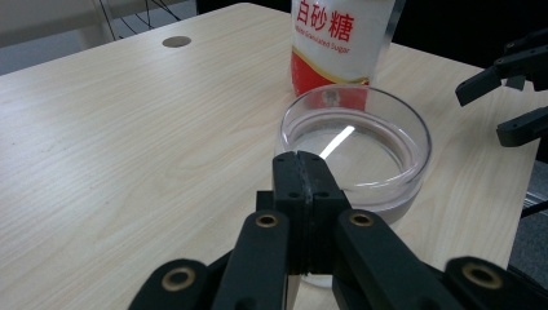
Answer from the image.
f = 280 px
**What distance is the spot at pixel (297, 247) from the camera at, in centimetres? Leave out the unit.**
8.1

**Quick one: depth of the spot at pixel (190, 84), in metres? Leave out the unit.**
0.374

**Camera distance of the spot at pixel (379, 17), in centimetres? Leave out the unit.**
23.9

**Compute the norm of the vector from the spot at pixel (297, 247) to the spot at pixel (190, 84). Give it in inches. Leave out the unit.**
13.3

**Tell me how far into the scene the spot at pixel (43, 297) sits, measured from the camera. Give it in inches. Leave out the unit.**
7.0

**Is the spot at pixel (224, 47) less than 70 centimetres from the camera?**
Yes.

